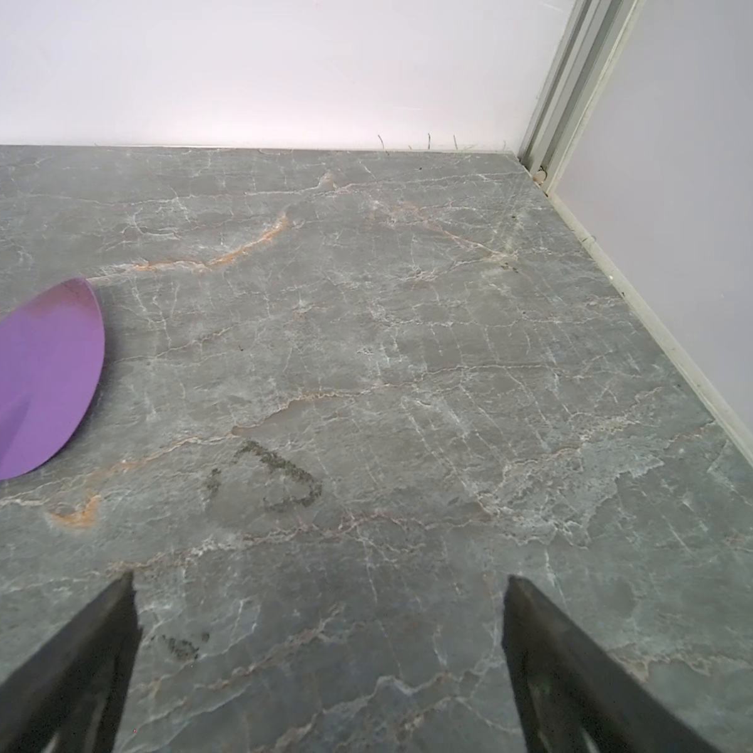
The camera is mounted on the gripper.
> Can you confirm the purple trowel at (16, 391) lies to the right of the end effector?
No.
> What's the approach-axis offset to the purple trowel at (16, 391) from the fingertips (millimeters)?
108 millimeters.
